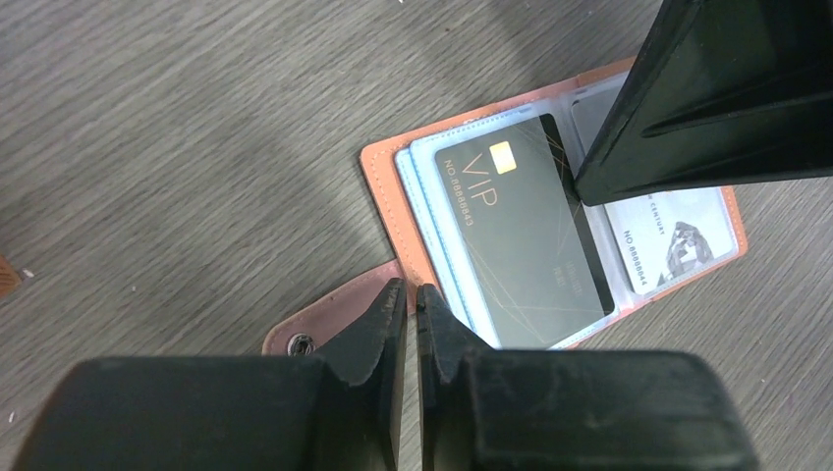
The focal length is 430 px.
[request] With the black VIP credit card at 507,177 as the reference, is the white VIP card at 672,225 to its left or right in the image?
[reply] right
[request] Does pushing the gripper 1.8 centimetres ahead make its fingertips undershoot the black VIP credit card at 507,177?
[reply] yes
